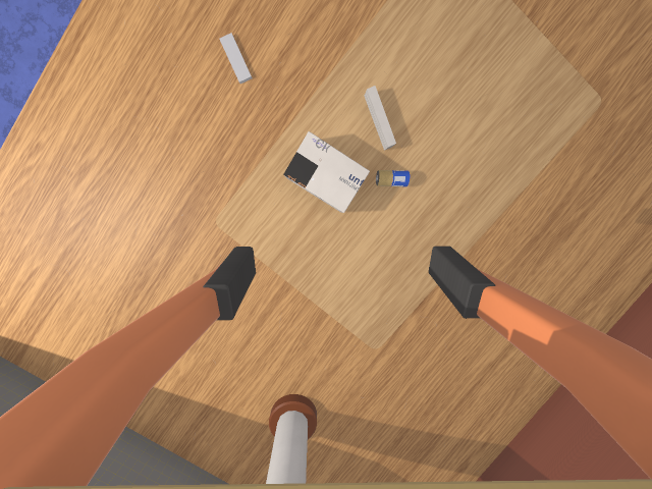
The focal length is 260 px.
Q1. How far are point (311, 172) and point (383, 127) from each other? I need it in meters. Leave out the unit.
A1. 0.139

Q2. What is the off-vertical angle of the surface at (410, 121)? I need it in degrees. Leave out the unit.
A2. 90

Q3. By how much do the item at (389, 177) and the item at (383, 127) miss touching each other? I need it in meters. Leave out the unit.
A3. 0.034

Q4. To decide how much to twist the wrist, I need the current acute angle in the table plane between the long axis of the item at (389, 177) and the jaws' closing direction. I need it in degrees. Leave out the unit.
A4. 1

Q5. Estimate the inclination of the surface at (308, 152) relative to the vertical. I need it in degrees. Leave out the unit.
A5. 90

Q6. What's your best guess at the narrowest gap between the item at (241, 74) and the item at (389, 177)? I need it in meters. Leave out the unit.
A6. 0.250

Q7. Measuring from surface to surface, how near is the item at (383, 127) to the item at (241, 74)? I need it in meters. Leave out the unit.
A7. 0.182

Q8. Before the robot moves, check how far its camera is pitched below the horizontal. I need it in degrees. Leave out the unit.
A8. 82

